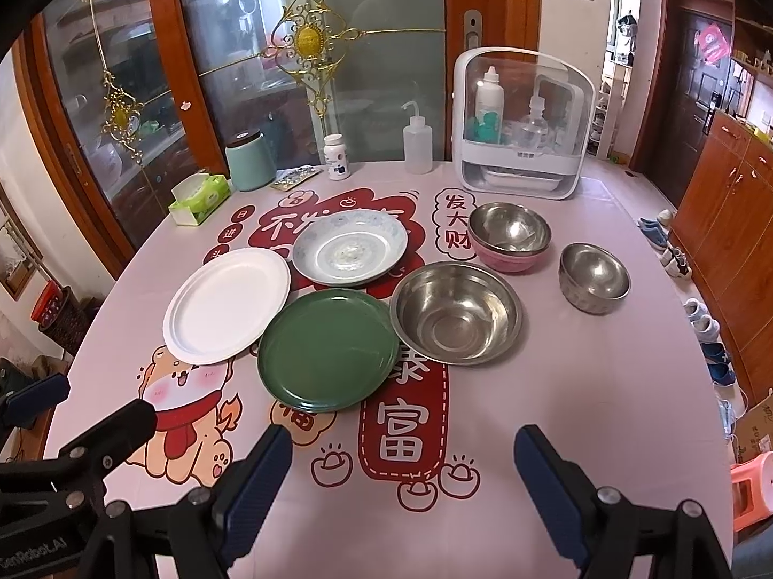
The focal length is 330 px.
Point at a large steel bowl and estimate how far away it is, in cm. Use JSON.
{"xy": [457, 314], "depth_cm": 42.4}
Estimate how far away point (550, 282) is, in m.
0.45
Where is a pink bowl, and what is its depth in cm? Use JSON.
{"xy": [511, 262], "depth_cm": 41.8}
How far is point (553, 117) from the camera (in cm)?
46.0
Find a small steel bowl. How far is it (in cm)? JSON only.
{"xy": [594, 276], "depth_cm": 41.3}
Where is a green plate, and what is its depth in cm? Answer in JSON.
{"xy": [328, 350], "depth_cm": 39.6}
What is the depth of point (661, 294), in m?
0.43
